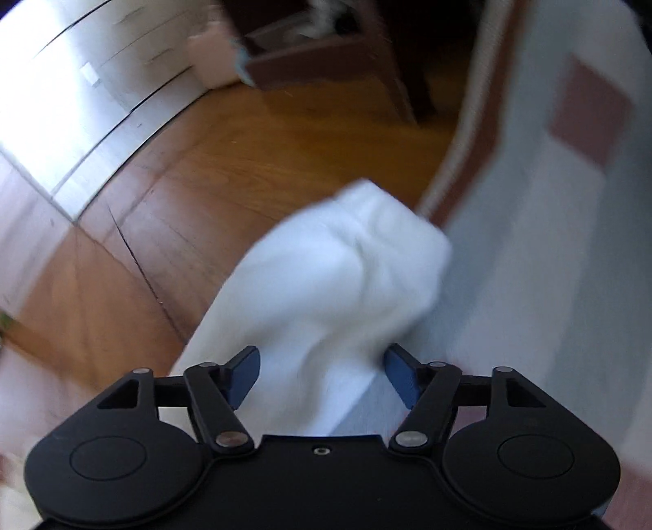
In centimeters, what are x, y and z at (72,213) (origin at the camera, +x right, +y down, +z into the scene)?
(-86.8, -25.3, 79.3)

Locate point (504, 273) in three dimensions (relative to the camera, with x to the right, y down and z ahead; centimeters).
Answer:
(11.6, -0.8, 17.0)

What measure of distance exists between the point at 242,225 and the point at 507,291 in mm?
254

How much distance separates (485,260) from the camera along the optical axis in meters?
0.180

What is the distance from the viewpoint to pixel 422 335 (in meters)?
0.165

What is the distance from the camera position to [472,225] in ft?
0.647

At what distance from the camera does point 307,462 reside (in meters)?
0.051

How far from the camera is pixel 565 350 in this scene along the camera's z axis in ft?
0.420

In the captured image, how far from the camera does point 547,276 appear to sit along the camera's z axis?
0.157 meters

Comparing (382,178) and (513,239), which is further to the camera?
(382,178)

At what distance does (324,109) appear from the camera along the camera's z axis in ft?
1.327

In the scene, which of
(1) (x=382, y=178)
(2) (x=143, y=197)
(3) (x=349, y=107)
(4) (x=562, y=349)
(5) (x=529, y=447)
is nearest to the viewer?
(5) (x=529, y=447)

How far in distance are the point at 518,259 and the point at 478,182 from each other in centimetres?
7.6

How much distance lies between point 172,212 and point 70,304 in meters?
0.269

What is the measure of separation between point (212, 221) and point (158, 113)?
37.22 inches

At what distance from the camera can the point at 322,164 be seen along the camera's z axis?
1.022 feet

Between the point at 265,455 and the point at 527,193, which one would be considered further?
the point at 527,193

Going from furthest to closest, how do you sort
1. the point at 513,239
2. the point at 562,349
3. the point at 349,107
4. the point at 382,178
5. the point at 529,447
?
the point at 349,107 > the point at 382,178 > the point at 513,239 > the point at 562,349 > the point at 529,447

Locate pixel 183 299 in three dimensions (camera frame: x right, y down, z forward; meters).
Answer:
(-0.136, 0.013, 0.285)

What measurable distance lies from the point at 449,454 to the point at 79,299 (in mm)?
558

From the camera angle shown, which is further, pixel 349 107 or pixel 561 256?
pixel 349 107

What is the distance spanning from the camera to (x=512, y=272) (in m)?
0.168

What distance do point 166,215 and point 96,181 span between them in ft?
2.442
